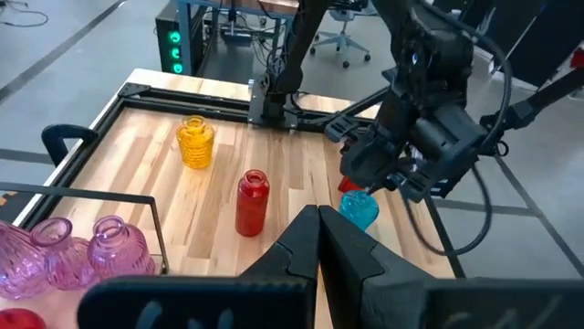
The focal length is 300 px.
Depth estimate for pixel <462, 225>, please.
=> 73.0 inches.
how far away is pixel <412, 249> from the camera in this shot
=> 22.6 inches.
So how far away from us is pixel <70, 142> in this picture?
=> 24.1 inches.
